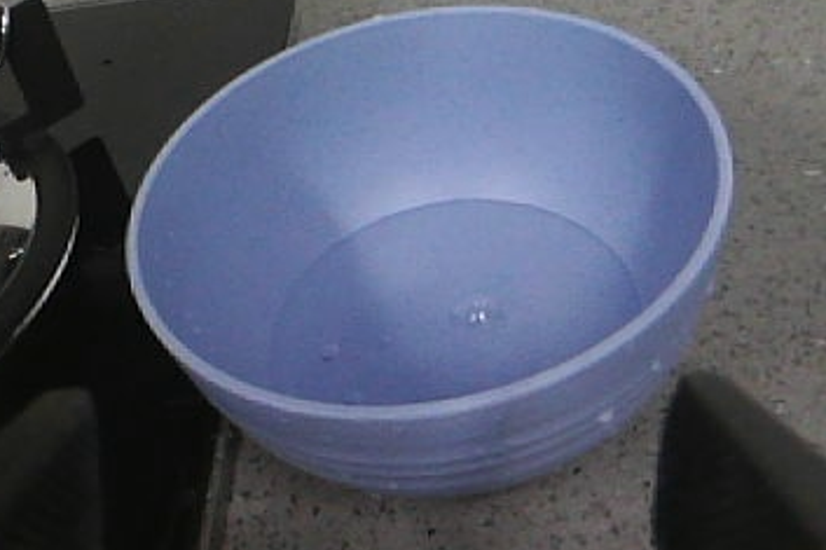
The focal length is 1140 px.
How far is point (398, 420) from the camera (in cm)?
22.9
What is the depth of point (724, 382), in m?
0.109
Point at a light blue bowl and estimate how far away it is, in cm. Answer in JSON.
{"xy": [422, 251], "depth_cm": 35.2}
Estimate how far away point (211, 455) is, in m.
0.318
